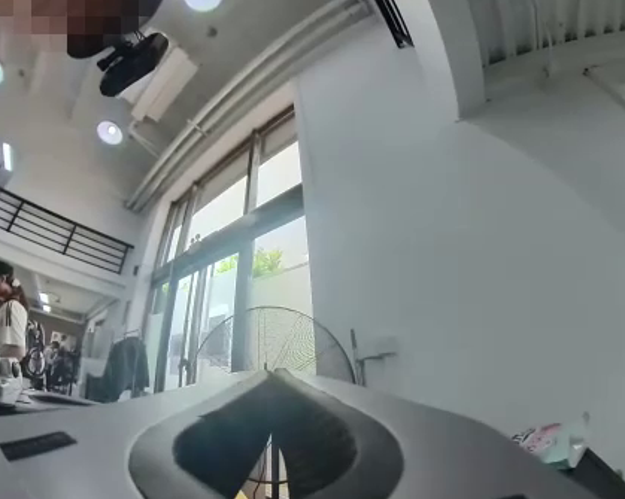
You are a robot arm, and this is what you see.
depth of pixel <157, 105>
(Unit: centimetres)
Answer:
314.5
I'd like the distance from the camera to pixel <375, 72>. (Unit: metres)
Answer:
1.993
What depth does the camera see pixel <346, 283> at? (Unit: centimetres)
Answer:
129.8
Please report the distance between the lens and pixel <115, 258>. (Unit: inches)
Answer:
154.8
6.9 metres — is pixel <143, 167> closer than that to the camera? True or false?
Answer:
True
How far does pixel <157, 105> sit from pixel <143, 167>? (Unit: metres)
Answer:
1.792
